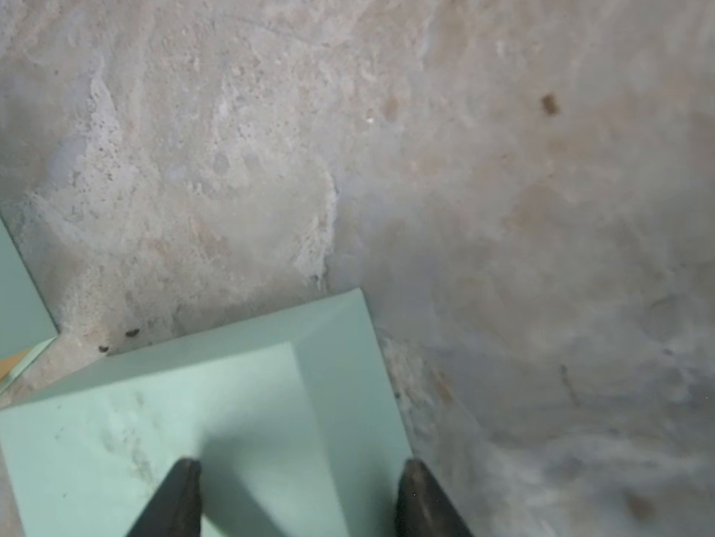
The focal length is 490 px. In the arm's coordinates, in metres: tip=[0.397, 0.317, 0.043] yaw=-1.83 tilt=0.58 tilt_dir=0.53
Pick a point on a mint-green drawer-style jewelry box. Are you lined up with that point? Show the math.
Mint-green drawer-style jewelry box: at (264, 397)
Going straight down, the gripper lands at: (308, 488)
Error right in the picture ≈ -0.004 m
Error up in the picture ≈ 0.020 m
Picture right, in the arm's axes = (cos(yaw), sin(yaw)) = (cos(-1.83), sin(-1.83)) = (-0.256, -0.967)
Picture up, in the arm's axes = (-sin(yaw), cos(yaw)) = (0.967, -0.256)
Move = error right * picture right + error up * picture up = -0.004 * (-0.256, -0.967) + 0.020 * (0.967, -0.256) = (0.020, -0.001) m
Target = tip + move = (0.397, 0.317) + (0.020, -0.001) = (0.417, 0.316) m
Length of the move = sqrt(0.020^2 + (-0.001)^2) = 0.02002 m
Lined up (within 0.02 m)? 0.02002 >= 0.02, so no
